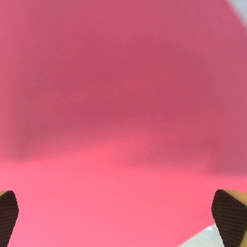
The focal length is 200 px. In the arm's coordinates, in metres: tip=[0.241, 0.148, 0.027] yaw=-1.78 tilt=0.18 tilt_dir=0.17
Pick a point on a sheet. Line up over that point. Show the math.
Sheet: at (113, 103)
Going straight down, the gripper lands at: (116, 176)
Gap right in the picture ≈ 0.000 m
Gap up in the picture ≈ 0.041 m
Picture right, in the arm's axes = (cos(yaw), sin(yaw)) = (cos(-1.78), sin(-1.78)) = (-0.208, -0.978)
Picture up, in the arm's axes = (-sin(yaw), cos(yaw)) = (0.978, -0.208)
Move = gap right × picture right + gap up × picture up = 0.000 × (-0.208, -0.978) + 0.041 × (0.978, -0.208) = (0.040, -0.009) m
New position = tip + move = (0.241, 0.148) + (0.040, -0.009) = (0.281, 0.139) m
Distance to move = √(0.040² + (-0.009)²) = 0.041 m
Lined up before the move (within 0.02 m)? 0.041 ≥ 0.02, so no
